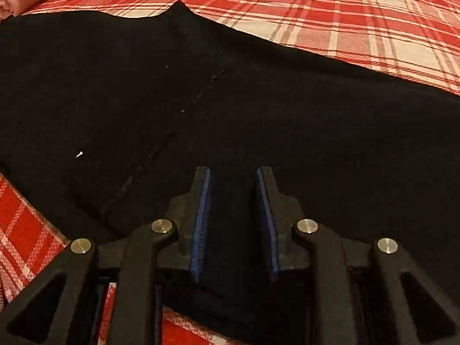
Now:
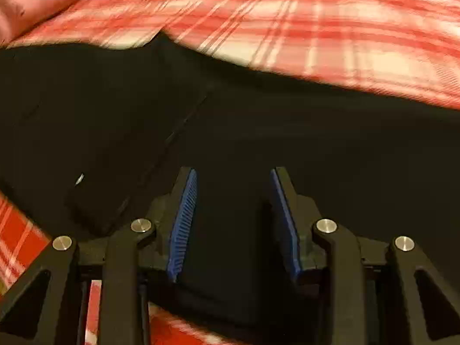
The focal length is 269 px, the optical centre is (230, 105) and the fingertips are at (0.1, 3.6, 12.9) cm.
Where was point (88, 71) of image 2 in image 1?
[98, 40]
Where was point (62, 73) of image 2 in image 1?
[70, 43]
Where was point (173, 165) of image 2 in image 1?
[182, 146]
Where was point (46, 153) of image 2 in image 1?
[46, 128]
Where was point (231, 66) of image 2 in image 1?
[252, 39]
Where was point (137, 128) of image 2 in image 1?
[147, 103]
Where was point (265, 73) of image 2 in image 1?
[289, 49]
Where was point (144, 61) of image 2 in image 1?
[157, 31]
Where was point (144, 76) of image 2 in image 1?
[158, 47]
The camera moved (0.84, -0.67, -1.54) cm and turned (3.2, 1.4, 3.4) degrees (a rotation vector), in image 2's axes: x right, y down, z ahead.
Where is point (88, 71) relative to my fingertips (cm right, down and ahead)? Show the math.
In image 1: (98, 40)
Lens distortion: too large to triangulate
Depth by eye: about 25.2 cm
Right of the camera: about -14.8 cm
Down from the camera: about -3.6 cm
Offset = (right, down, depth) - fingertips = (-14.8, -3.6, 25.2) - (0.1, 3.6, 12.9) = (-14.9, -7.2, 12.3) cm
Would the fingertips close on that exact spot? no
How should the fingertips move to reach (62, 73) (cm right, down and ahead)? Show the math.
In image 1: (70, 43)
Lens distortion: too large to triangulate
Depth by eye: about 26.0 cm
Right of the camera: about -19.0 cm
Down from the camera: about -3.7 cm
Offset = (right, down, depth) - fingertips = (-19.0, -3.7, 26.0) - (0.1, 3.6, 12.9) = (-19.1, -7.3, 13.1) cm
Would the fingertips close on that exact spot? no
